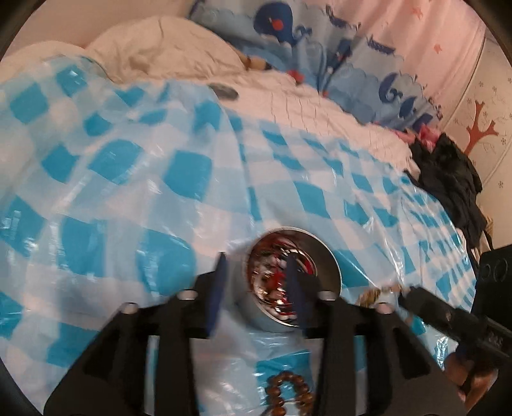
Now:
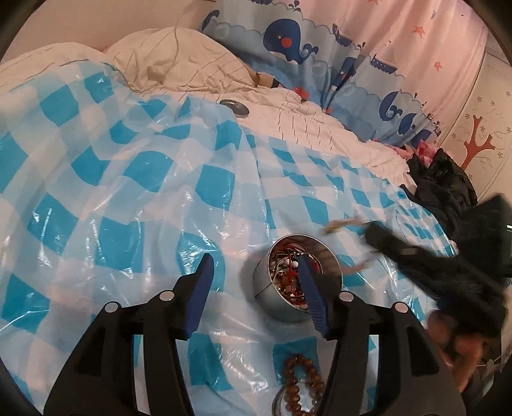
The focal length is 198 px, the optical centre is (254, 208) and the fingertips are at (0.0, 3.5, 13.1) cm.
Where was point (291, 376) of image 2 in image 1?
[278, 396]
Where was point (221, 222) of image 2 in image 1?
[195, 215]
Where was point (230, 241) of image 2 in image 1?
[205, 237]
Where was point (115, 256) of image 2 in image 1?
[77, 258]
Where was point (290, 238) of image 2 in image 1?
[278, 233]
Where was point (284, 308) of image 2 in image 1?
[268, 317]
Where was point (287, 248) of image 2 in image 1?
[274, 244]
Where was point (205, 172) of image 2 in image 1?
[178, 159]
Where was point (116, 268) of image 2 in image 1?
[78, 272]
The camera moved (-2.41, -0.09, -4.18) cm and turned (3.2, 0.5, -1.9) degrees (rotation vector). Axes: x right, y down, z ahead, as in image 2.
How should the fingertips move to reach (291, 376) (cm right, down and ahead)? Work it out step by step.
Match in image 1: (278, 396)
Lens distortion: too large to triangulate
Depth by eye: about 14.7 cm
Right of the camera: about 3.9 cm
Down from the camera: about 17.5 cm
From the fingertips = (right, down, depth) - fingertips = (3.9, 17.5, 14.7) - (0.0, 3.5, 13.1) = (3.9, 14.0, 1.6) cm
Between the fingers? no
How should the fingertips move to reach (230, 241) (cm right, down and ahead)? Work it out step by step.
Match in image 1: (205, 237)
Lens distortion: small
Without the rotation = (205, 237) rotated by (-3.2, -0.5, 1.9) degrees = (202, 247)
Shift in x = 202 - 230 = -28 px
Pixels from centre = 202 - 254 = -52 px
Depth = (focal length * move right - pixels from centre * move ahead) / shift = (198 * (-2.41) - (-52) * (-4.18)) / (-28) = (-477.18 - 217.36) / (-28) = -694.54 / (-28) = 24.8 cm
Right of the camera = (x - centre x) * depth / focal length = (230 - 254) * 24.8 / 198 = -3.0 cm
Down from the camera = (y - centre y) * depth / focal length = (241 - 208) * 24.8 / 198 = 4.1 cm
From the fingertips = (right, down, depth) - fingertips = (-3.0, 4.1, 24.8) - (0.0, 3.5, 13.1) = (-3.0, 0.6, 11.7) cm
Between the fingers? no
